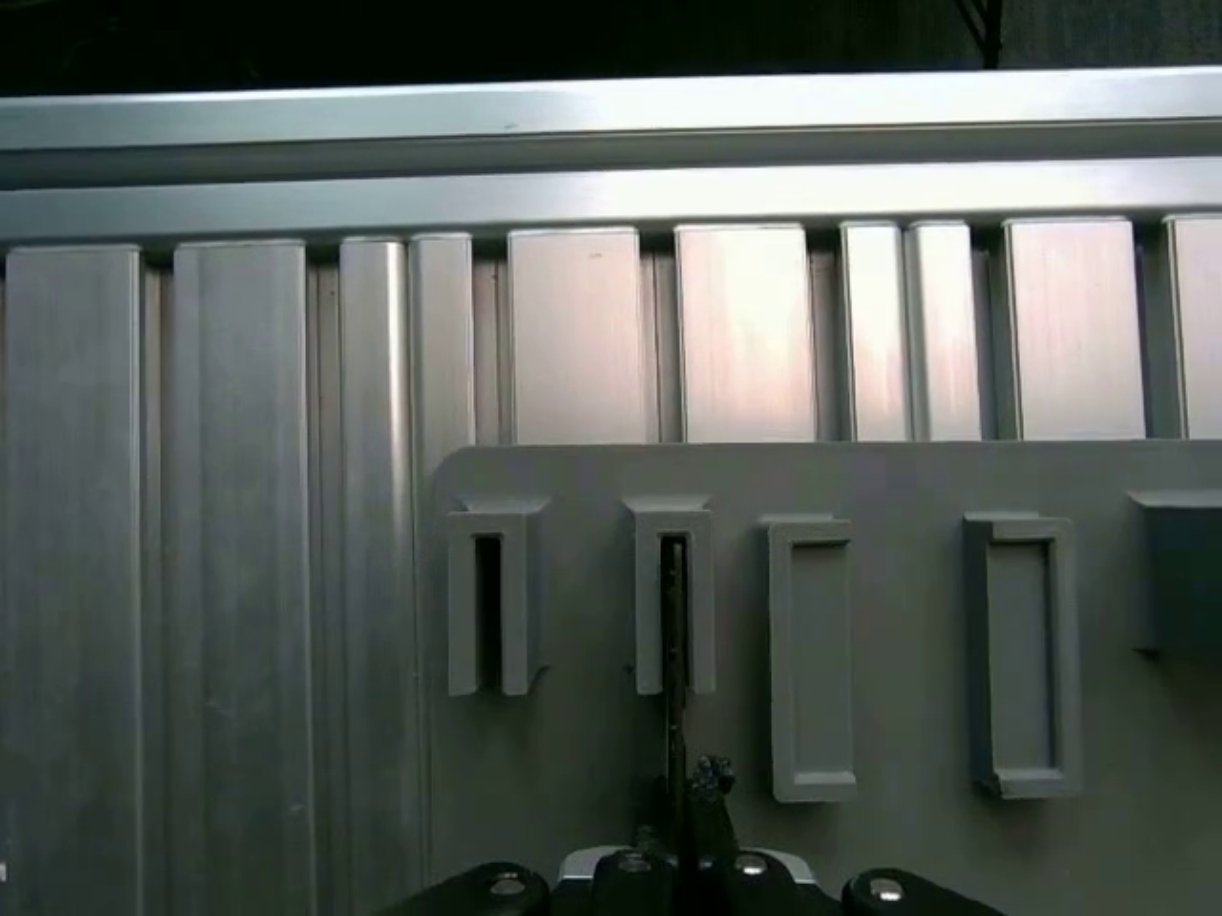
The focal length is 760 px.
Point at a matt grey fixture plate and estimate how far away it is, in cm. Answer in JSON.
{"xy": [898, 840], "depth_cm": 16.8}
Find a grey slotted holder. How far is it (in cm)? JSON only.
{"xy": [673, 521], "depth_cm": 15.1}
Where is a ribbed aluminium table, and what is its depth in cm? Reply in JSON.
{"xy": [575, 325], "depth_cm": 17.7}
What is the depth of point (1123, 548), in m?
0.171
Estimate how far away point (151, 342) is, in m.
0.178
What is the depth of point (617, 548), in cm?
16.9
